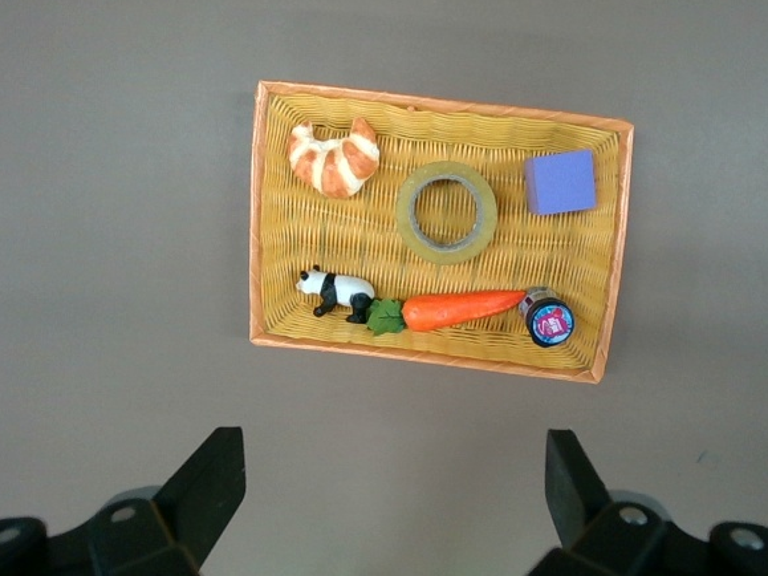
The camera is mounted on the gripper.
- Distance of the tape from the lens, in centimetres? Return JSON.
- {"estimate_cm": 56.2}
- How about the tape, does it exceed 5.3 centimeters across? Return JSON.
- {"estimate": true}
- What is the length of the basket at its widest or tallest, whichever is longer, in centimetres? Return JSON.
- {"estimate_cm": 39.8}
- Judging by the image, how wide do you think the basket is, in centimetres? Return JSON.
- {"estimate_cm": 28.0}
